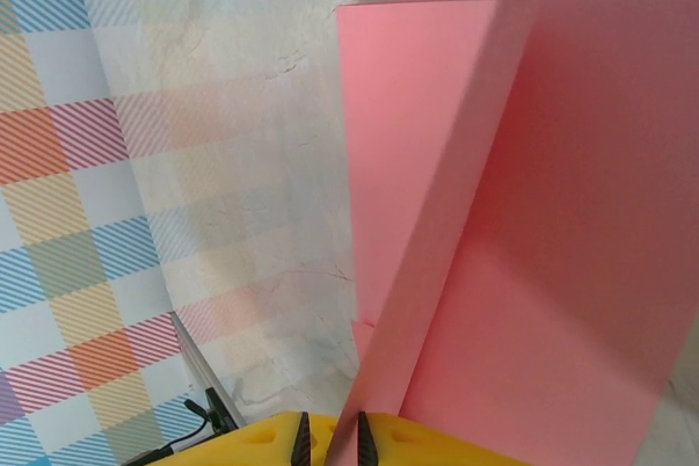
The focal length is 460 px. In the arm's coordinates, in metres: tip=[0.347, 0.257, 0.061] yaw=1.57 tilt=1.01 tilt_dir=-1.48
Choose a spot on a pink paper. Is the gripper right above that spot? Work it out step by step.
Pink paper: pixel (428, 67)
Where the gripper would land: (501, 344)
Gap right in the picture ≈ -0.034 m
Gap up in the picture ≈ 0.062 m
Picture right, in the arm's axes = (cos(yaw), sin(yaw)) = (cos(1.57), sin(1.57)) = (0.001, 1.000)
Picture up, in the arm's axes = (-sin(yaw), cos(yaw)) = (-1.000, 0.001)
Move = gap right * picture right + gap up * picture up = -0.034 * (0.001, 1.000) + 0.062 * (-1.000, 0.001) = (-0.062, -0.034) m
Target = tip + move = (0.347, 0.257) + (-0.062, -0.034) = (0.285, 0.223) m
Length of the move = sqrt((-0.062)^2 + (-0.034)^2) = 0.071 m
Lined up (within 0.02 m)? 0.071 >= 0.02, so no
